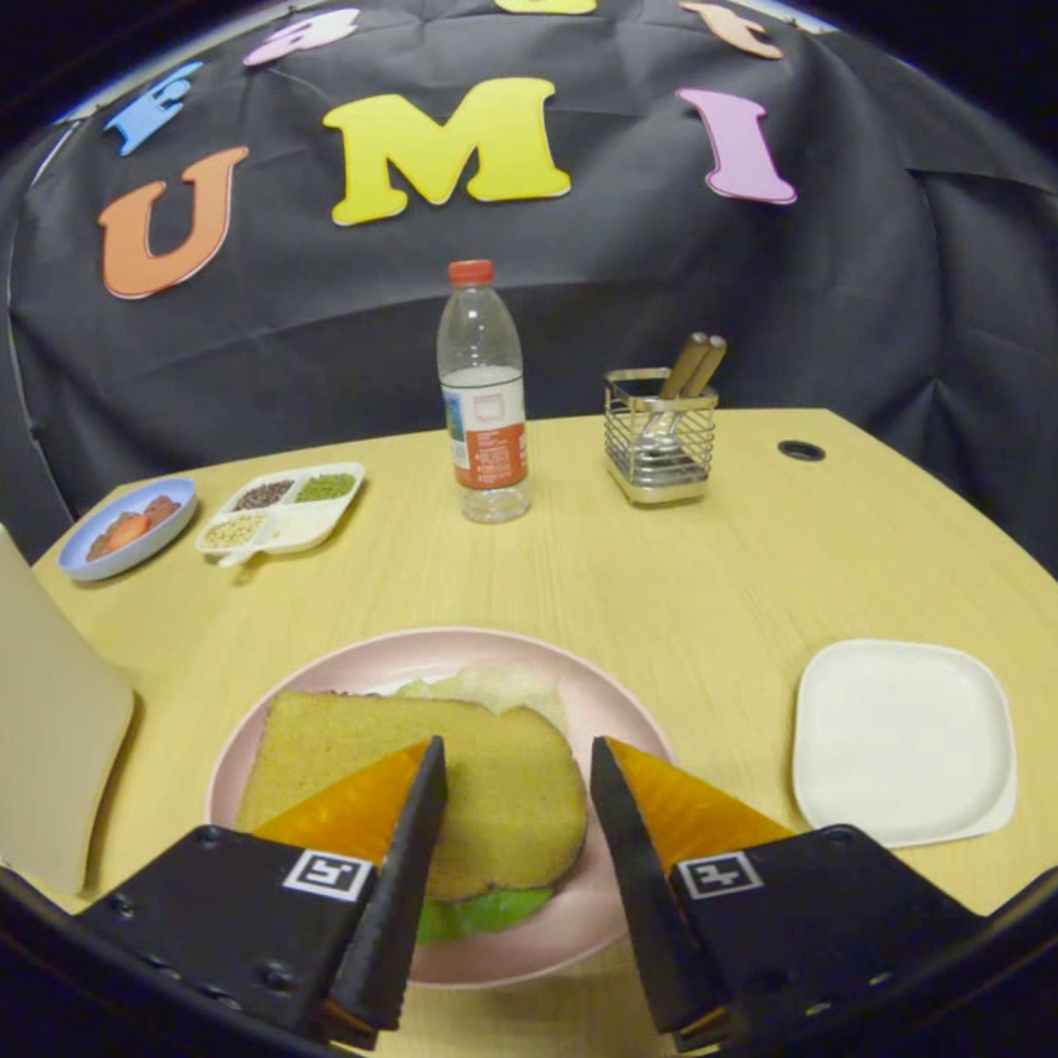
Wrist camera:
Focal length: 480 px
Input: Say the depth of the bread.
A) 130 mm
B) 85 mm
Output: A
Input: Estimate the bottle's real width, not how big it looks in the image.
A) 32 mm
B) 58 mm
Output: B
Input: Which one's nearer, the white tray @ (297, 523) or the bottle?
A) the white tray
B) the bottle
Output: B
